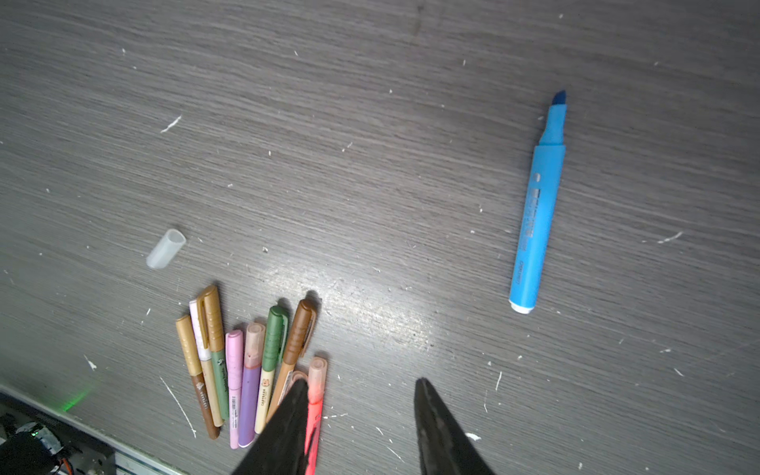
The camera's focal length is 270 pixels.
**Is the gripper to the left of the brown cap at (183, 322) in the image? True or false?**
False

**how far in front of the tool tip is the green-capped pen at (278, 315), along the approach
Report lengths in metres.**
Roughly 0.110m.

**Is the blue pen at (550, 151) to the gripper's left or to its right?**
Right, as far as I can tell.

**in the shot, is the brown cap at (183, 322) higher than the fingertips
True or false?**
True.

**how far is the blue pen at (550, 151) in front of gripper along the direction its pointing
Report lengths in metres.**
Around 0.093m forward.

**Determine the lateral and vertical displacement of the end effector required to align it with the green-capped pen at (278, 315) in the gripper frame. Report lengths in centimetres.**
The gripper should go 7.7cm to the left and 6.5cm down.

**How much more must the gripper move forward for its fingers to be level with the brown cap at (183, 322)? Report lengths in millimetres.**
That'd be 126mm.

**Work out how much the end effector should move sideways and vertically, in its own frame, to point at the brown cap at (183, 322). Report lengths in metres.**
In gripper coordinates, pointing the fingers straight at the brown cap at (183, 322) calls for a shift of 0.174m to the left and 0.088m down.

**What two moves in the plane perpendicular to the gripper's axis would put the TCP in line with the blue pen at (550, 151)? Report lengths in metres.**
The in-plane displacement from the gripper axis to the blue pen at (550, 151) amounts to 0.101m to the right and 0.063m up.

